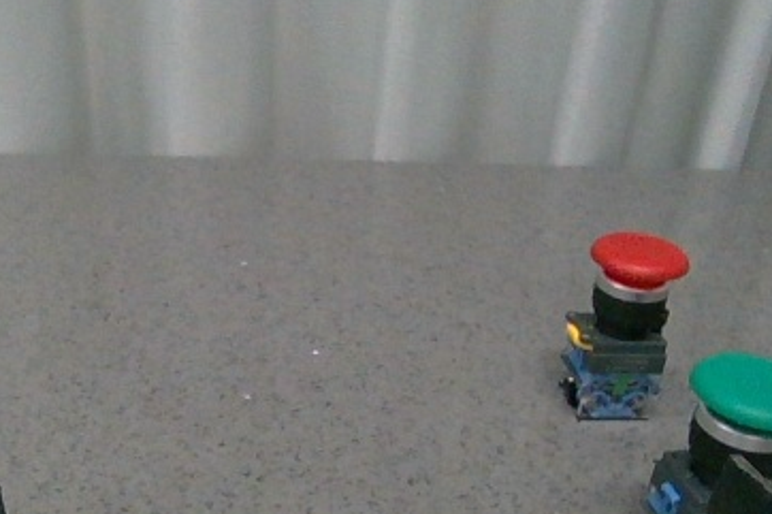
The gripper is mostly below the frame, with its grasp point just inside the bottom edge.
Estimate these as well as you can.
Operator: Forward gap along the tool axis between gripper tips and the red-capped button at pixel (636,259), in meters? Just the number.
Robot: 0.227
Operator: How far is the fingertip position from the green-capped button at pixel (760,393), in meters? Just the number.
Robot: 0.216
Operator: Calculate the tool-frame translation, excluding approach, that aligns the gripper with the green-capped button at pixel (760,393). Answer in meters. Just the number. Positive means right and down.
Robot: 0.145, 0.081
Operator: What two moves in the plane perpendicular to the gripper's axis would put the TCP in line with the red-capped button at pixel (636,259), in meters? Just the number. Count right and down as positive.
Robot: 0.140, 0.079
